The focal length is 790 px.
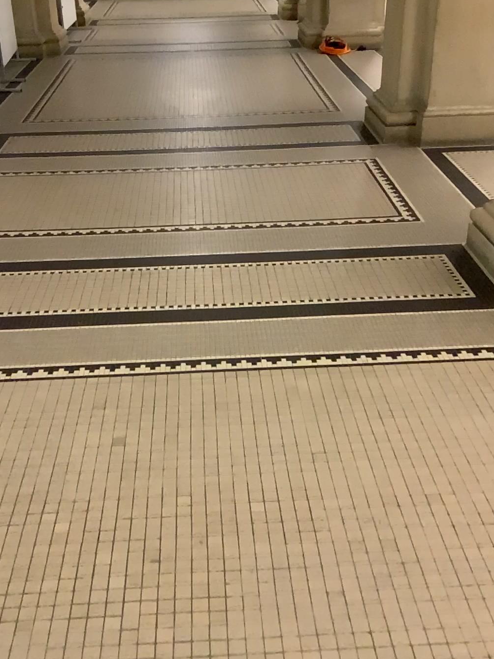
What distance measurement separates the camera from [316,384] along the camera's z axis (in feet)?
9.84

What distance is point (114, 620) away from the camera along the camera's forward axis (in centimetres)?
203

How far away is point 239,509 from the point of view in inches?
94.1

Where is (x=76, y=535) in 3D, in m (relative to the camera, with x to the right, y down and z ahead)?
(-0.49, 0.59, 2.30)

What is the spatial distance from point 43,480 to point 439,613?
1.24 metres

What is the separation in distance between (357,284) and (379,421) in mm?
1097

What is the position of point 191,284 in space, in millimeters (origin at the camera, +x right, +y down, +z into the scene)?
(-268, -217, 3773)

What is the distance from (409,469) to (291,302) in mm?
1220

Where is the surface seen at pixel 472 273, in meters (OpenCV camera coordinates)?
(1.09, -0.27, 3.84)

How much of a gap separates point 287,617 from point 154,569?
39 centimetres

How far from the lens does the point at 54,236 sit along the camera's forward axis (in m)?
4.33

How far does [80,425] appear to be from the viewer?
9.15ft

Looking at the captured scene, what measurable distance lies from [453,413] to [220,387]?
85 centimetres

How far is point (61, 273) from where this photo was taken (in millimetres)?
3922

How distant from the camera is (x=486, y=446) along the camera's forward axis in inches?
104

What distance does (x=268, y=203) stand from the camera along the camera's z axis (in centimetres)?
468

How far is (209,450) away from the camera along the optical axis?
8.70 feet
